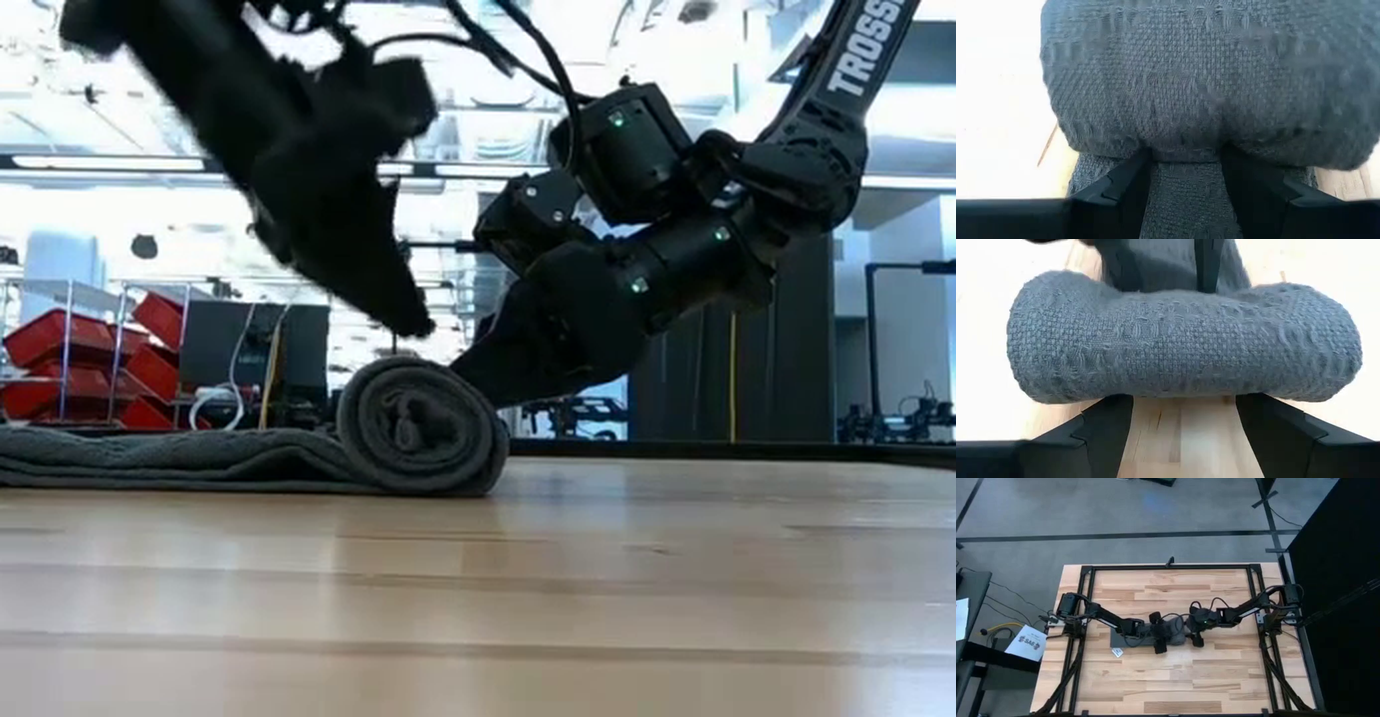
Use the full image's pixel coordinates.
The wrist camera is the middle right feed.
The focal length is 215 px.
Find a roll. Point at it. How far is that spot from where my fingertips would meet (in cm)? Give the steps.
Where the fingertips would meet: pixel (1189, 395), depth ≈ 10.9 cm
Roll: pixel (1181, 338), depth ≈ 6.7 cm
Ahead = object depth - fingertip depth = 6.7 - 10.9 = -4.2 cm
Right of the fingertips ≈ -0.6 cm
Down from the fingertips ≈ -2.5 cm
Distance = sqrt(ahead^2 + right^2 + down^2) = sqrt((-4.2)^2 + (-0.6)^2 + (-2.5)^2) = 4.9 cm
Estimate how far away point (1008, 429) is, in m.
0.122
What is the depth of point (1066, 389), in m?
0.071
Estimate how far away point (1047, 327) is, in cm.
6.6
